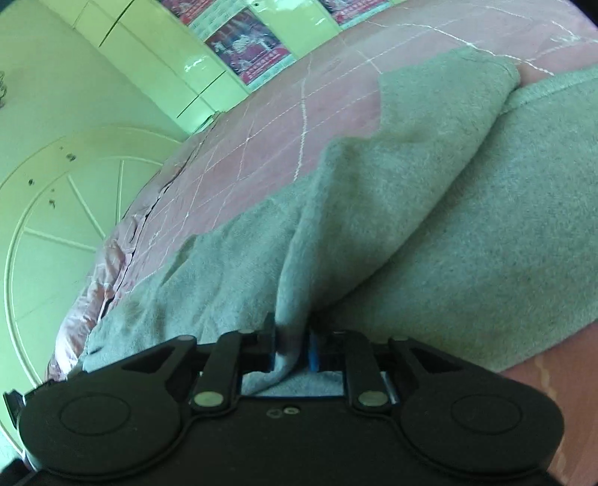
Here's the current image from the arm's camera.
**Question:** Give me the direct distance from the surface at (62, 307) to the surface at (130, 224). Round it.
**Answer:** Approximately 47 centimeters.

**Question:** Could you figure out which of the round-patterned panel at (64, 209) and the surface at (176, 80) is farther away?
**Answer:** The surface at (176, 80).

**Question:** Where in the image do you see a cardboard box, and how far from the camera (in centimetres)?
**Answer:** Cardboard box not visible.

